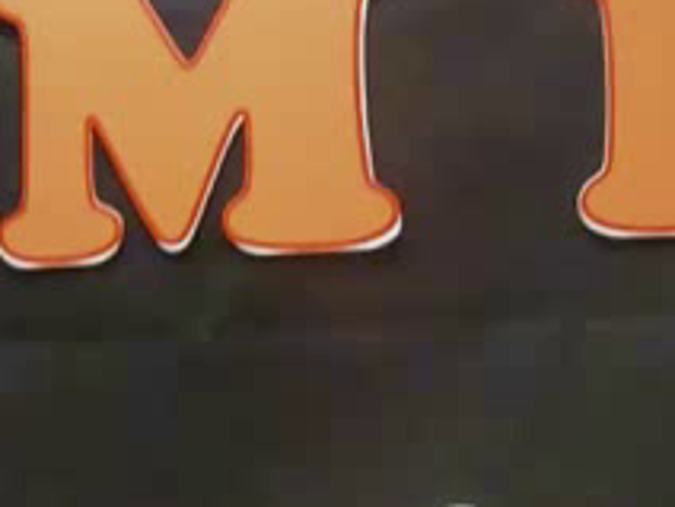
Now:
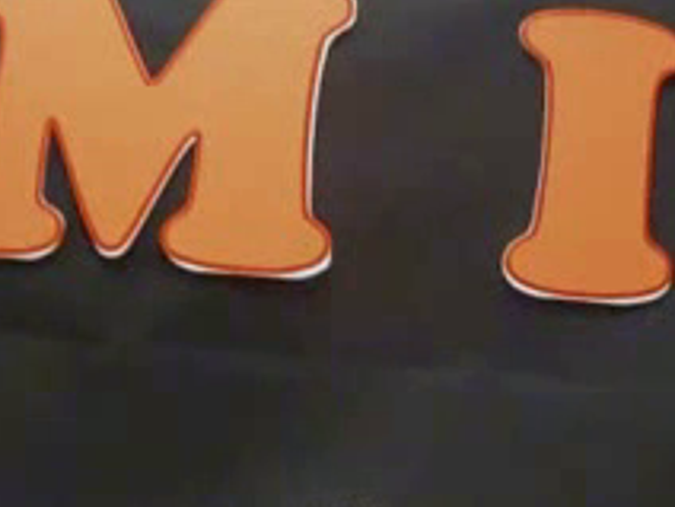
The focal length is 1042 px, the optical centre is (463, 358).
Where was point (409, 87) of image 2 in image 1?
[457, 35]
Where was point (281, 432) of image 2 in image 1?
[371, 407]
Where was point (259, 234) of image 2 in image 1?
[324, 208]
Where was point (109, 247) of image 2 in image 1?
[172, 241]
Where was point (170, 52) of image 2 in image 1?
[202, 31]
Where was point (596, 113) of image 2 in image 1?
[658, 38]
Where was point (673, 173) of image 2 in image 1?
out of view
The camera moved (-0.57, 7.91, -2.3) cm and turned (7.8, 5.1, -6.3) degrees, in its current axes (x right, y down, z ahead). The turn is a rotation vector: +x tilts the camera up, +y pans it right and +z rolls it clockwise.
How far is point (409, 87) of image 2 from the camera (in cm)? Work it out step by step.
Same point in image 1: (457, 35)
Lens distortion: too large to triangulate
Depth ≈ 88.7 cm
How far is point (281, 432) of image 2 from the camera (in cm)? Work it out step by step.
Same point in image 1: (371, 407)
Lens distortion: too large to triangulate
Depth ≈ 85.6 cm
